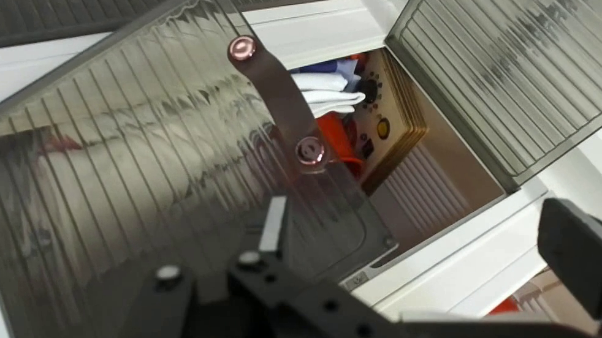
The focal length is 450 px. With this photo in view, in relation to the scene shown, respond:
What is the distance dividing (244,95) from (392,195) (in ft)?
1.22

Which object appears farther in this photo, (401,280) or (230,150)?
(401,280)

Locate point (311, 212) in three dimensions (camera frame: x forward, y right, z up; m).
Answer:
(0.242, 0.006, -0.024)

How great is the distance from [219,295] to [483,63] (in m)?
0.36

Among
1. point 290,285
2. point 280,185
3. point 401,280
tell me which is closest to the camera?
point 290,285

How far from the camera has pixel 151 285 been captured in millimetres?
106

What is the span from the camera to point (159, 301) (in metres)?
0.10

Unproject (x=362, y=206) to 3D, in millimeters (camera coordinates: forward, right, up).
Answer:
(235, 33, -20)

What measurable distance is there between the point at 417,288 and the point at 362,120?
226 mm

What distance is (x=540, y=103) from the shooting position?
0.37 metres

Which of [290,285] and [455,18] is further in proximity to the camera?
[455,18]

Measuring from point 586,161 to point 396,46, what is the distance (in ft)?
1.82

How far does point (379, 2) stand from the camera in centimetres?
49.7

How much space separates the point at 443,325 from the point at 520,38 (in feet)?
1.11

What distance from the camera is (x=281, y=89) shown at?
261 millimetres

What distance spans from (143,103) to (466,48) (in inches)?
11.28

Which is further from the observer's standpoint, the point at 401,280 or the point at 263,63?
the point at 401,280

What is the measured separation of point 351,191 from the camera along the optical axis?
23.9 centimetres

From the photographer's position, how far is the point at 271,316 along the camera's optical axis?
10.0 cm

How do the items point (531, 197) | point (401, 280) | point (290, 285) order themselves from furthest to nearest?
point (531, 197) > point (401, 280) > point (290, 285)

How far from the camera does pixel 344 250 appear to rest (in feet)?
0.76

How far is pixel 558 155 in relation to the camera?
0.37m

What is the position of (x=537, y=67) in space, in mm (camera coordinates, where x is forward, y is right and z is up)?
(356, 194, 83)
